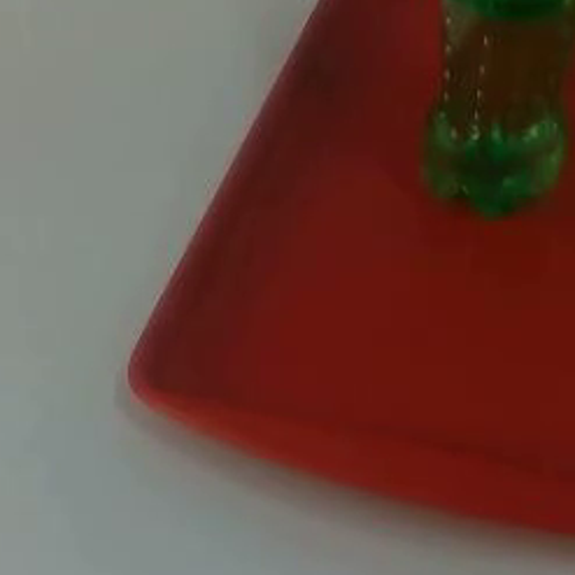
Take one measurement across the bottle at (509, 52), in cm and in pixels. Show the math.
True span ~ 4.9 cm
Edge pixels: (443, 44), (568, 59)
Span in the image = sqrt((568 - 443)**2 + (59 - 44)**2) = 126 px
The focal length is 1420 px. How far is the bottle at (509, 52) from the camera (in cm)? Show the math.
Depth = focal length * true span / span in the image = 1420 * 4.9 / 126 = 55.2 cm
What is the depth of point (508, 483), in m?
0.487
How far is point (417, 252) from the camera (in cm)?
59.3
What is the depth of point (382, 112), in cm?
65.3
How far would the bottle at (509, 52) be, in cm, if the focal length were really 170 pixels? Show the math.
Depth = focal length * true span / span in the image = 170 * 4.9 / 126 = 6.6 cm
